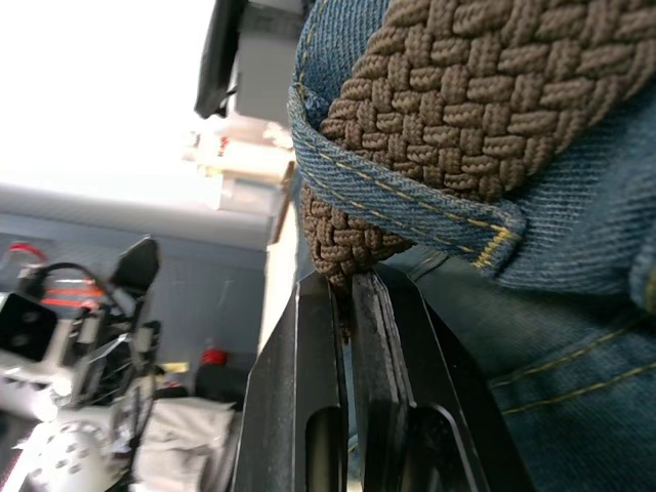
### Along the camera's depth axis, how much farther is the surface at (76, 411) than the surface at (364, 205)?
approximately 0.232m

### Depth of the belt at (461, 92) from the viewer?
approximately 0.060m

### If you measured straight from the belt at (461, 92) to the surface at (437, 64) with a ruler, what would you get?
approximately 0.006m

